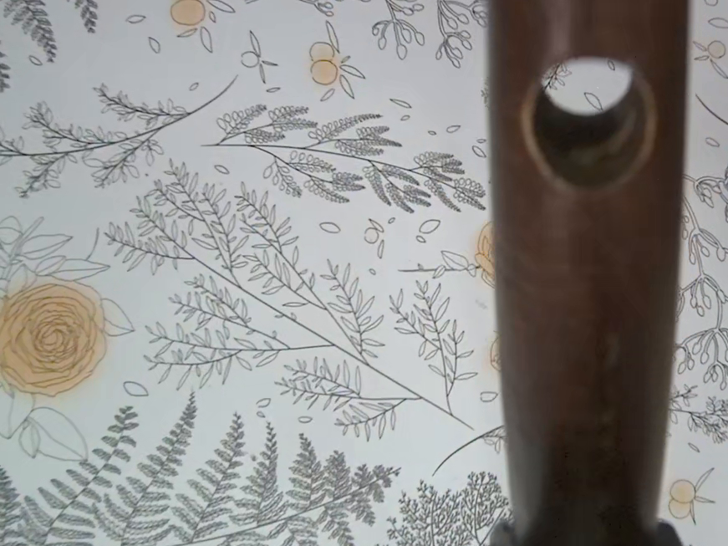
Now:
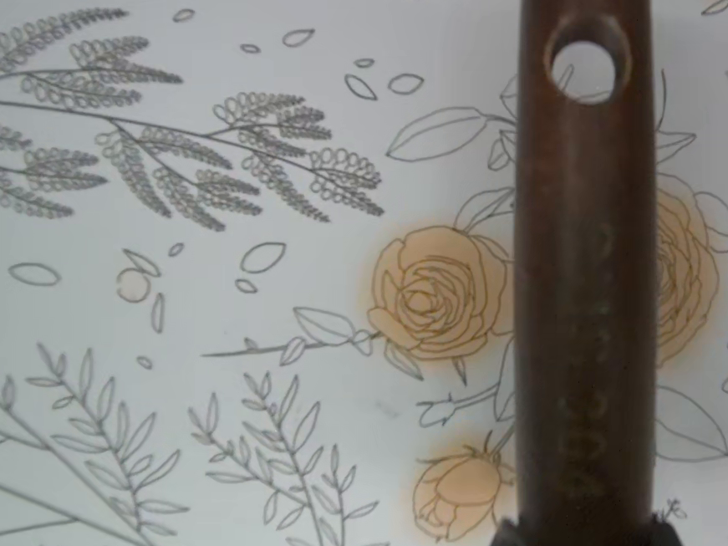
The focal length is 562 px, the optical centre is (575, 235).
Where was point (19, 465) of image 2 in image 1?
[311, 316]
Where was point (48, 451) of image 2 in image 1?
[325, 310]
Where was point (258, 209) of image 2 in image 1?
[429, 204]
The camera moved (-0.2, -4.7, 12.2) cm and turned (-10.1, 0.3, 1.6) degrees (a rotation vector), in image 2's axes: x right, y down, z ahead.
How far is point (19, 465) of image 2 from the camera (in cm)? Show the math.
Match in image 1: (311, 316)
Lens distortion: small, but non-square pixels can throw off triangulation
Estimated depth: about 10.6 cm
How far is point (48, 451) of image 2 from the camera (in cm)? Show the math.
Match in image 1: (325, 310)
Lens distortion: small, but non-square pixels can throw off triangulation
Estimated depth: about 10.7 cm
